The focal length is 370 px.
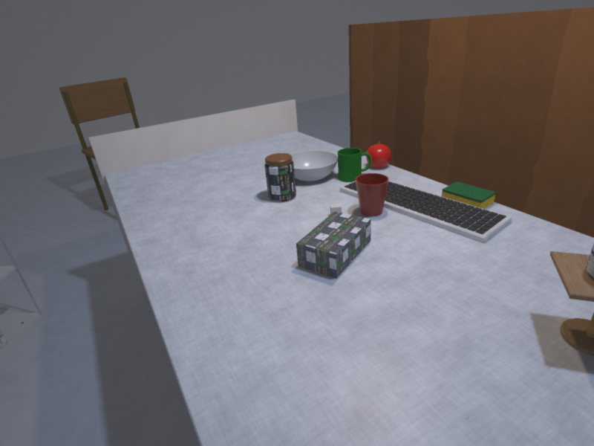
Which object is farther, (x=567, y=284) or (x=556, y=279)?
(x=556, y=279)

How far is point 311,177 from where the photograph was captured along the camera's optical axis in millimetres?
1157

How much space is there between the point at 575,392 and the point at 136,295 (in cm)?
171.6

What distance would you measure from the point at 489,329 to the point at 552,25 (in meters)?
0.935

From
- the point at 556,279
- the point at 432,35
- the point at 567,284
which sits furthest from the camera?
the point at 432,35

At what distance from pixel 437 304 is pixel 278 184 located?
21.93 inches

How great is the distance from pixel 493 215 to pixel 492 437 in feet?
1.849

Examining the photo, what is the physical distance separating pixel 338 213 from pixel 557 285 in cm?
43.9

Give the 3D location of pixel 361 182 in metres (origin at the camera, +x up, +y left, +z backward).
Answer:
(0.106, -0.170, -0.971)

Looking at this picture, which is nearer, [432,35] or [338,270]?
[338,270]

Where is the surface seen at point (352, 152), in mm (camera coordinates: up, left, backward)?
(225, -177, -1192)

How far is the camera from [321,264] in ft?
2.439

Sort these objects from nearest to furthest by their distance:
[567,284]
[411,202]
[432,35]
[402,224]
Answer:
1. [567,284]
2. [402,224]
3. [411,202]
4. [432,35]

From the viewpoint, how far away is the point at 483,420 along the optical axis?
460 millimetres

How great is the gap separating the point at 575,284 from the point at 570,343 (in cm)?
11.3

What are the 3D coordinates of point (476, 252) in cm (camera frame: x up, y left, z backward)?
(-6.1, -37.5, -77.9)

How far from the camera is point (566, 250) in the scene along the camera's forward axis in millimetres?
760

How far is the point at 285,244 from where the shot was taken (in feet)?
2.841

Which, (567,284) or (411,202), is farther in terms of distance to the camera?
(411,202)

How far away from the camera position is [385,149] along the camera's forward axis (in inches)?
47.88

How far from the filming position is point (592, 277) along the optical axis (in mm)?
506

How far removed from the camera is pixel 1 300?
1.823 metres

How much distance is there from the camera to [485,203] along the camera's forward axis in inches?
36.74
